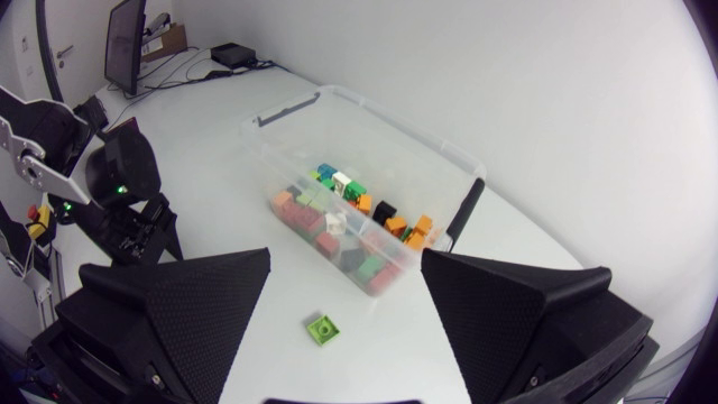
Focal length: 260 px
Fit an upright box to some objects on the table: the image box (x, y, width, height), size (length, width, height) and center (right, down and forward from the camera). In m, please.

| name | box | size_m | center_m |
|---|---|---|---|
| clear plastic storage box | [241, 85, 244, 211] | [0.286, 0.199, 0.181] | [-0.010, -0.013, 0.358] |

